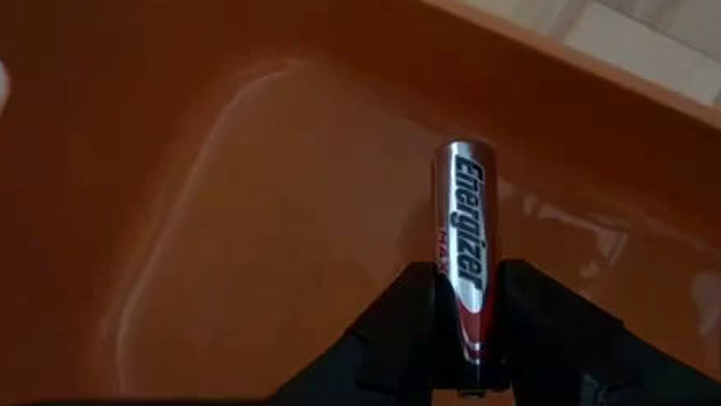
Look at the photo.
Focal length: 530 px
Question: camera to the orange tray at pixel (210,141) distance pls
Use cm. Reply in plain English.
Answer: Measured from the camera, the orange tray at pixel (210,141) is 16.3 cm away.

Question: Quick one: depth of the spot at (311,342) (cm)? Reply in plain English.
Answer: From where the picture was taken, the spot at (311,342) is about 14.8 cm away.

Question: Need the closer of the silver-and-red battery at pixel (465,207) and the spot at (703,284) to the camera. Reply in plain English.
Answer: Between the silver-and-red battery at pixel (465,207) and the spot at (703,284), the one more in the foreground is the silver-and-red battery at pixel (465,207).

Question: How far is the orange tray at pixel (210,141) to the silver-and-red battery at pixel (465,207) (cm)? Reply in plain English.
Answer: The orange tray at pixel (210,141) and the silver-and-red battery at pixel (465,207) sit about 9.2 cm from each other.

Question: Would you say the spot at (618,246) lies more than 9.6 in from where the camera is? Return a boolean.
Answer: false

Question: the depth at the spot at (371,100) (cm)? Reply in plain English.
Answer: From the lens, the spot at (371,100) is about 15.1 cm away.

